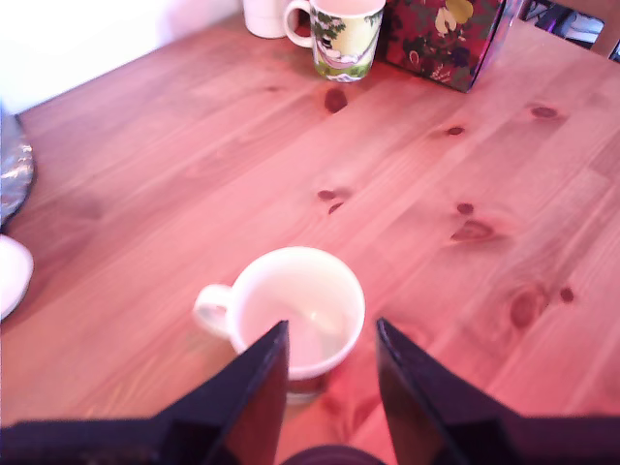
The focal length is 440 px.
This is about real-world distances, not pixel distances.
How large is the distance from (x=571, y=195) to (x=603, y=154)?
75 millimetres

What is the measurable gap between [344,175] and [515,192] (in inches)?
6.38

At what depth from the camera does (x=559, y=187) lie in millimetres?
418

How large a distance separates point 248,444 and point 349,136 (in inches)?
15.78

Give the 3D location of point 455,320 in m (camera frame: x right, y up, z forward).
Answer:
(0.110, -0.065, 0.338)

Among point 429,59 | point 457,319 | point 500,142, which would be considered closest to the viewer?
point 457,319

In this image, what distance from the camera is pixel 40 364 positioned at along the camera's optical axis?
0.313 meters

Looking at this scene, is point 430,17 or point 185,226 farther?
point 430,17

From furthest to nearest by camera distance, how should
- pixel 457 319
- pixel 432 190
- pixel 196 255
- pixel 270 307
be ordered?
pixel 432 190 → pixel 196 255 → pixel 457 319 → pixel 270 307

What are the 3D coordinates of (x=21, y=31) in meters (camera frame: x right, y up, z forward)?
(-0.280, 0.197, 0.419)

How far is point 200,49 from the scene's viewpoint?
0.538m

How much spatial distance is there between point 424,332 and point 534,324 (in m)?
0.085

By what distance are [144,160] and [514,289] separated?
35.6 centimetres

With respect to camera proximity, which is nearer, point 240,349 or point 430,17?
point 240,349

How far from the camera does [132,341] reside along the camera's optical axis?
32.4 cm

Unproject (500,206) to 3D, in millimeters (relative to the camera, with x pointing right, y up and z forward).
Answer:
(172, 27, 404)

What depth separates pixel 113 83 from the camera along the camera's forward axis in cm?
49.7

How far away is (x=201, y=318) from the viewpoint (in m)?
0.295

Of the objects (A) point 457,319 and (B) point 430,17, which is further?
(B) point 430,17

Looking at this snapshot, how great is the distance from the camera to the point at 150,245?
0.373 meters

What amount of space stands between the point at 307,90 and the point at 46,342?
35.4 centimetres

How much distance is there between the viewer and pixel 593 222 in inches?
15.54

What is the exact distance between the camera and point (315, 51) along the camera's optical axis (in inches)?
19.44
